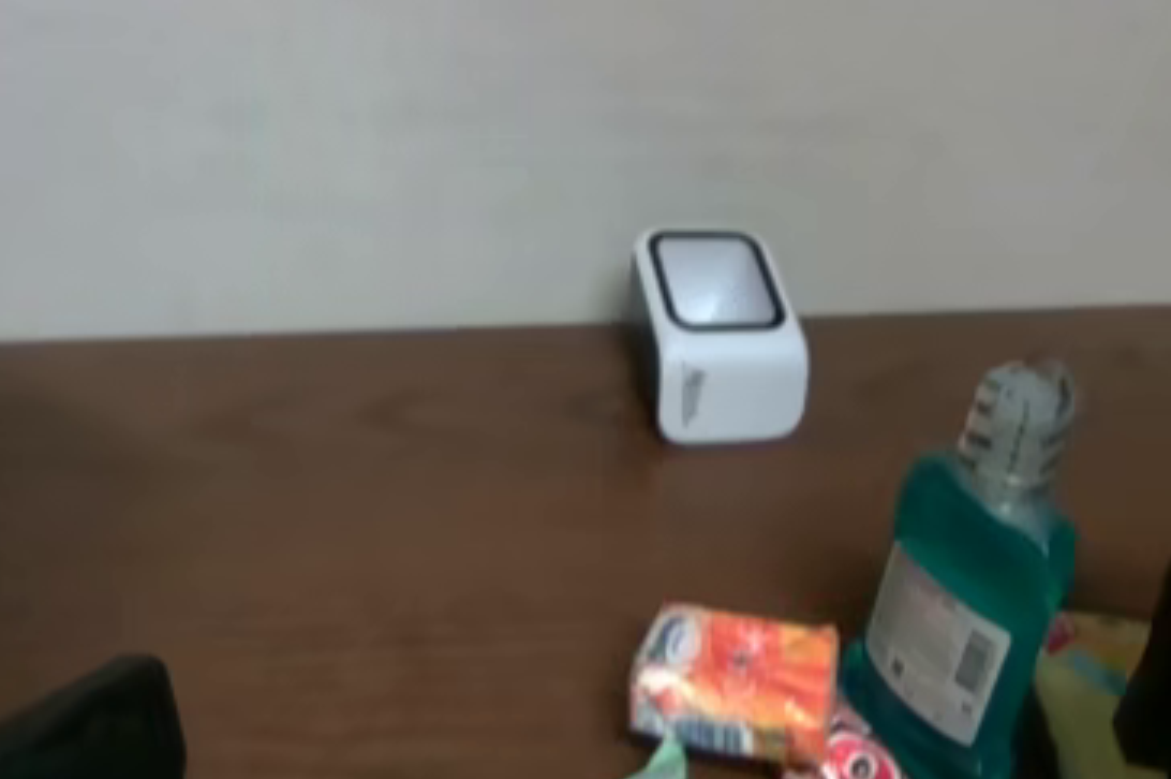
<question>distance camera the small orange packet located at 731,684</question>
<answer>380 mm.</answer>
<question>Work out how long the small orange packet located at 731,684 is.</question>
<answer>74 mm.</answer>
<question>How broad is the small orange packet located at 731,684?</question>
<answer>50 mm.</answer>
